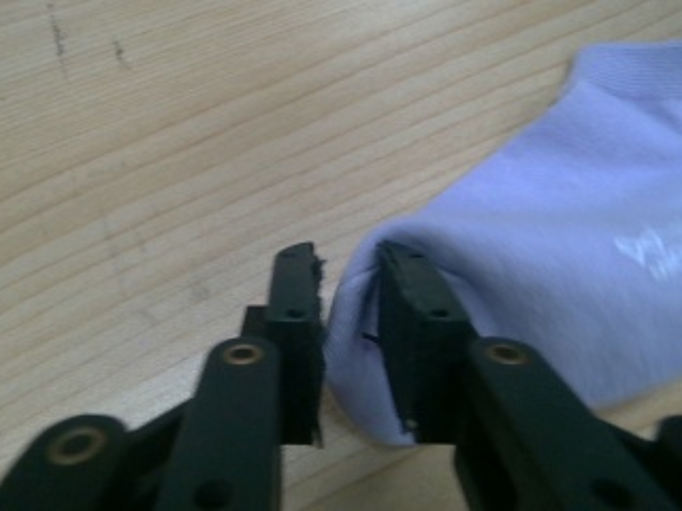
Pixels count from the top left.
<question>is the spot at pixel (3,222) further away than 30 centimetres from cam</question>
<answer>No</answer>
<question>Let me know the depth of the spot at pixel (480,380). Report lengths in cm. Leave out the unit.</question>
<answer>6.7</answer>
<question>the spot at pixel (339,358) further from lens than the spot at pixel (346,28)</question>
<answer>No</answer>
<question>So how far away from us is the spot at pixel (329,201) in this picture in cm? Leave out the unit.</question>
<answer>13.8</answer>
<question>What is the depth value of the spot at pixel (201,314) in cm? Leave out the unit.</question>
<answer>12.4</answer>
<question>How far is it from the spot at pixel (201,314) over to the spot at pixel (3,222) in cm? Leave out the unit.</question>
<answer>7.2</answer>
